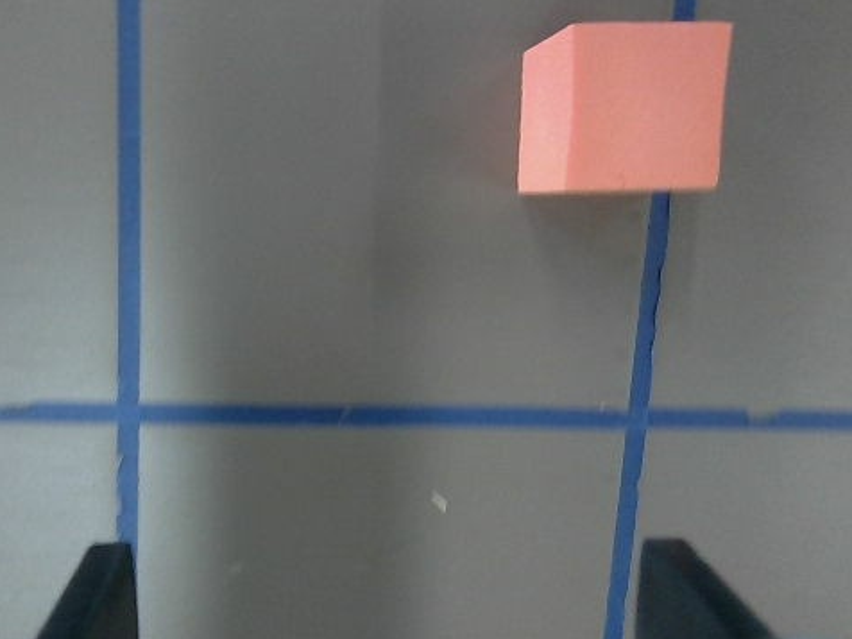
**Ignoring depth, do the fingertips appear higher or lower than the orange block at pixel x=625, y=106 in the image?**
Lower

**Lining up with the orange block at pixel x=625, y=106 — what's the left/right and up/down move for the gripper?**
Right: 9.8cm, up: 9.7cm

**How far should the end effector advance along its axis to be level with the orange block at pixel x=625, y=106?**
18.2cm

